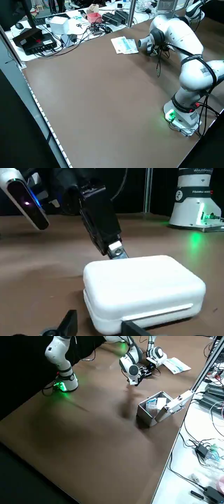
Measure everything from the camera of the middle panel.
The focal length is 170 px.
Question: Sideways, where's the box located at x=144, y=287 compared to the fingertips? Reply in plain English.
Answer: Seen from the wrist camera, the box located at x=144, y=287 is offset from the fingertips by 3.7 centimetres to the right.

